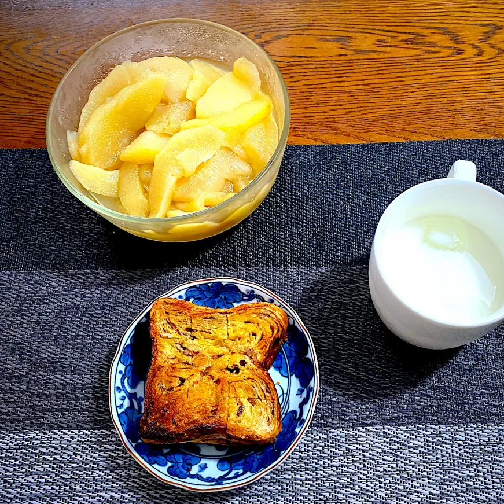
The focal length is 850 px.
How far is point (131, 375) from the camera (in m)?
0.473
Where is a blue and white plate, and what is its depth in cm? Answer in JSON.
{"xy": [210, 456], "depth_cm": 45.6}
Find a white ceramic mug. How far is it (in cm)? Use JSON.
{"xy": [476, 214], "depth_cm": 46.2}
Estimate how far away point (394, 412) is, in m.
0.475
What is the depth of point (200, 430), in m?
0.440
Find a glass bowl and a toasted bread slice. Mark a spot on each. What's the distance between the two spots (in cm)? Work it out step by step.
Glass bowl: at (149, 48), depth ≈ 54.0 cm
Toasted bread slice: at (213, 374), depth ≈ 45.1 cm
Difference in the image plane ≈ 20.3 cm
Depth difference = 54.0 - 45.1 = 8.9 cm
Straight-line distance = √(difference in the image plane² + depth difference²) = √(20.3² + 8.9²) = 22.2 cm
